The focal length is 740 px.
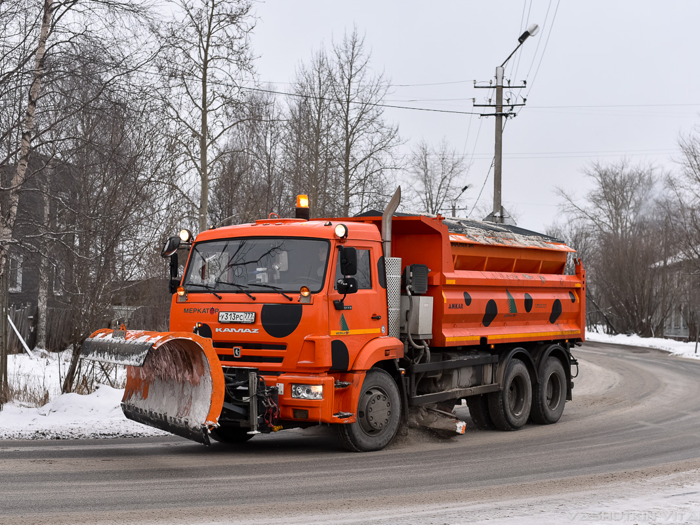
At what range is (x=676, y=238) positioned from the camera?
36.8 m

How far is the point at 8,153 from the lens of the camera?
1054cm

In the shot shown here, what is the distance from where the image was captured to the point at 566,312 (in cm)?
1285

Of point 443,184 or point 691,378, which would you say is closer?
point 691,378

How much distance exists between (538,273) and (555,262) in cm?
58

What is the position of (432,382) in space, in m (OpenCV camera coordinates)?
(1.11, 1.62, 10.03)

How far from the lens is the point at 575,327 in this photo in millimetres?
13158

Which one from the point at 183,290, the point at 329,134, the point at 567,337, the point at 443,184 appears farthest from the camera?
the point at 443,184

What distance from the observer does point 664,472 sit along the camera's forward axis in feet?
26.1

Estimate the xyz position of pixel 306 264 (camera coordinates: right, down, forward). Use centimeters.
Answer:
(-50, 2, 845)

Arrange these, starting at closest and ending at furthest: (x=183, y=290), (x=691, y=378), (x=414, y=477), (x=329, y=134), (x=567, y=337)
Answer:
(x=414, y=477) < (x=183, y=290) < (x=567, y=337) < (x=691, y=378) < (x=329, y=134)

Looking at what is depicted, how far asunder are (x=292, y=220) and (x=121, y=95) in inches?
159

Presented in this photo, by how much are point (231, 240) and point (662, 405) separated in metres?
9.14

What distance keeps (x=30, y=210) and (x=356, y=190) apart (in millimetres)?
16885

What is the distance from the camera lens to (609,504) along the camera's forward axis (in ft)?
21.0

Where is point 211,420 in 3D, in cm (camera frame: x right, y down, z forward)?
(-138, 158, 736)

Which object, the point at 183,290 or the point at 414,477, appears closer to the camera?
the point at 414,477

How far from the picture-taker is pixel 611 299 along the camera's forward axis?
144 ft

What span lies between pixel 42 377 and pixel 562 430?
1038 cm

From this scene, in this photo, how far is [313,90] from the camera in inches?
1169

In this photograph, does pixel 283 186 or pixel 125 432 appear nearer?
pixel 125 432

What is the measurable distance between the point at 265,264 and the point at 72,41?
5052 millimetres

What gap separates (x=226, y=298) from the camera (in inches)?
336
